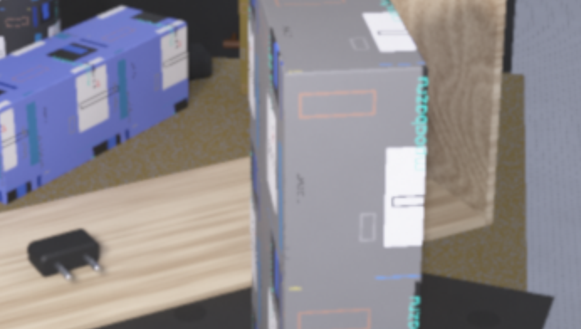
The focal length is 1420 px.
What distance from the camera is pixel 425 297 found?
0.852m

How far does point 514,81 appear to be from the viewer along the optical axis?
1152 millimetres

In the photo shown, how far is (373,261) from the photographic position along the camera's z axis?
615 mm

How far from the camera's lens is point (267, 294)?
70.1cm

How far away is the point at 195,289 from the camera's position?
851 mm

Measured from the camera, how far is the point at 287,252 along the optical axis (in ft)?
1.996

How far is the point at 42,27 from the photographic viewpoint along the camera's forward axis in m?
1.068

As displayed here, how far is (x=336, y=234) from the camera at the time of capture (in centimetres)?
60.7

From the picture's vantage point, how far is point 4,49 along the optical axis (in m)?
1.061
